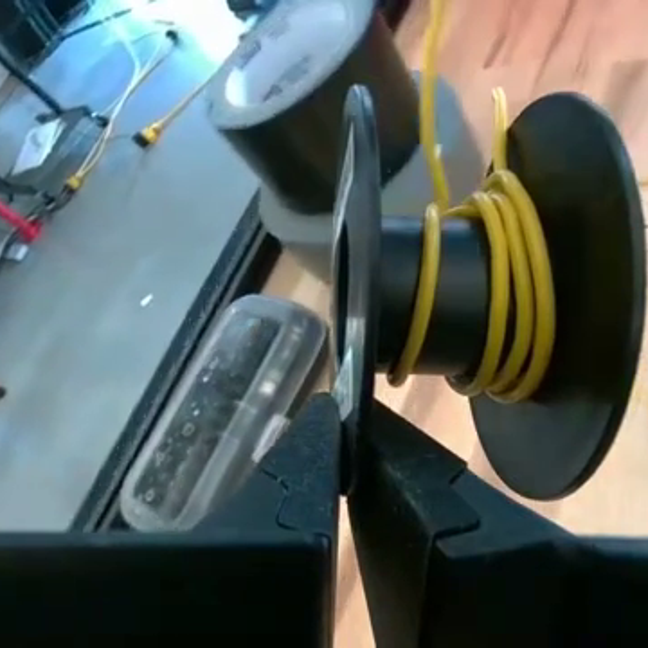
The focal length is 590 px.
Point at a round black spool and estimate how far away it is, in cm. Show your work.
Location: (285, 135)
Opposite edges: (249, 163), (391, 42)
Size in the image = √((391 - 249)² + (163 - 42)²) = 187 px
Real size ≈ 9.7 cm
Distance = focal length · real size / size in the image = 590 · 9.7 / 187 = 30.6 cm
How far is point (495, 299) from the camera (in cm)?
9.8
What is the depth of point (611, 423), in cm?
8.6
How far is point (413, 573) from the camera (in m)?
0.066
